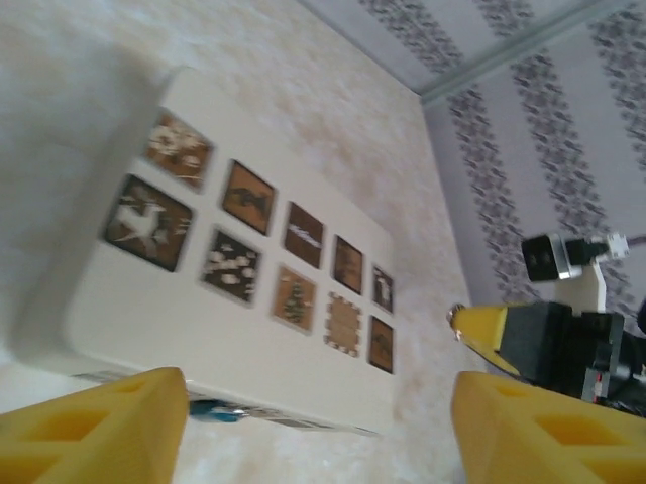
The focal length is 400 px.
Q: How far from the cream box near (202, 343) is the spot at (82, 230)? No need to be exact.
A: 9 cm
Q: Can you tell how far the spot at (32, 270) is from the camera? No need to be exact.
A: 22 cm
Q: Say the depth of the spot at (535, 109). No need to be exact.
A: 75 cm
Q: Between the padlock near (215, 410) and the spot at (535, 109), what's the distance? No need to be exact.
A: 79 cm
Q: Under 40 cm from the camera, the cream box near (202, 343)? (Y/N)
A: Y
Q: How far do you reckon the spot at (32, 270) is from the spot at (621, 308)? No need to be exact.
A: 80 cm
